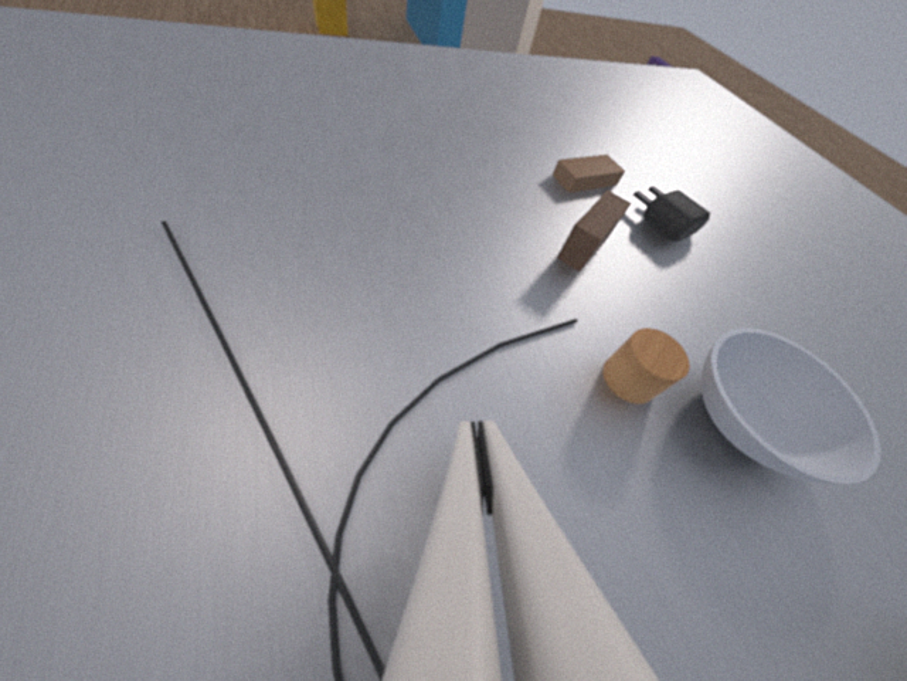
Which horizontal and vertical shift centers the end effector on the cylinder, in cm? 8.8 right, then 1.4 up
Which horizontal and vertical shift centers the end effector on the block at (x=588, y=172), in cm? 11.1 right, then 12.2 up
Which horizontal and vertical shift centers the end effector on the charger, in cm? 16.8 right, then 8.8 up
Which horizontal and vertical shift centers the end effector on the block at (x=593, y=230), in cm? 8.5 right, then 7.7 up
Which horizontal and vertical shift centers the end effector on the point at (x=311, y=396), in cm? 7.8 left, then 0.3 up
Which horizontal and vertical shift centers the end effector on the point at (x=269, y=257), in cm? 12.0 left, then 6.2 up
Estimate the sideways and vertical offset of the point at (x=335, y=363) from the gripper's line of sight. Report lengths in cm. 7.0 left, then 1.4 up
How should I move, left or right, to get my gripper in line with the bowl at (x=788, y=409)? right
